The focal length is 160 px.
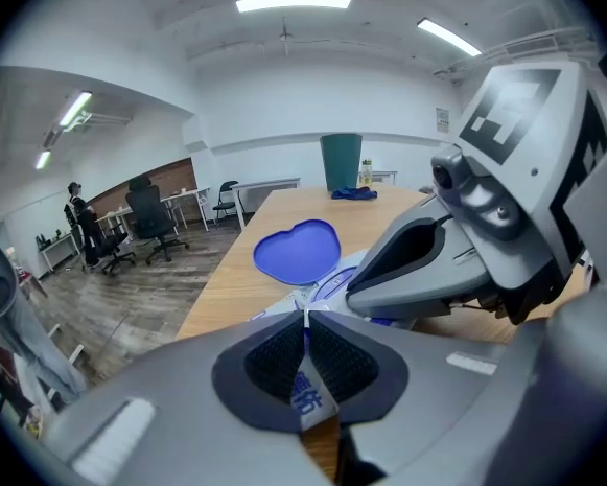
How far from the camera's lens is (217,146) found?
2.42 metres

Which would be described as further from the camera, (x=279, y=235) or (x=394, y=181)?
(x=394, y=181)

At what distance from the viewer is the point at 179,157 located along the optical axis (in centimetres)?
240.9

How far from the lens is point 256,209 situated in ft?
9.97

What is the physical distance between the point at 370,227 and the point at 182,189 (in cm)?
349.0

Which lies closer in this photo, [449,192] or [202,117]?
[449,192]

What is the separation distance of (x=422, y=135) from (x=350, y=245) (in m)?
3.95

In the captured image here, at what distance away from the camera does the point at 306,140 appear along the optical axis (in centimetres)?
251.0

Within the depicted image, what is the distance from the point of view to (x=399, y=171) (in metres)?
2.81

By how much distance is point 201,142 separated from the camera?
2186 millimetres

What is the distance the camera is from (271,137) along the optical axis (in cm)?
243.2

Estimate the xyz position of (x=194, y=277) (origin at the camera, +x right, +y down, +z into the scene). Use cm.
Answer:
(-112.2, 36.8, 143.7)

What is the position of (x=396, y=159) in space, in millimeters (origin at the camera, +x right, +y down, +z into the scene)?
(1907, -1697, 2683)

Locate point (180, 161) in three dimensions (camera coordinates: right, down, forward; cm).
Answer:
(-250.2, -161.1, 246.7)

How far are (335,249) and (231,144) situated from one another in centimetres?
321.2

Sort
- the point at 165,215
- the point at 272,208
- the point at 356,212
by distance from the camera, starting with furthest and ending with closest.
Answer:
the point at 165,215, the point at 272,208, the point at 356,212

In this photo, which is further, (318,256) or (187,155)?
(187,155)

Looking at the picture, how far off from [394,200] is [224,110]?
10.447ft

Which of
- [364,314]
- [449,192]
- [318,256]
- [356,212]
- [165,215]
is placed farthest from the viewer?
[165,215]

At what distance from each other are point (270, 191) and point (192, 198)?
1.69 metres

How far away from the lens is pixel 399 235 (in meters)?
0.11

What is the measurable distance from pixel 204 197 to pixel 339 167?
9.454ft

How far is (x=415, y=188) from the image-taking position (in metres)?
2.98
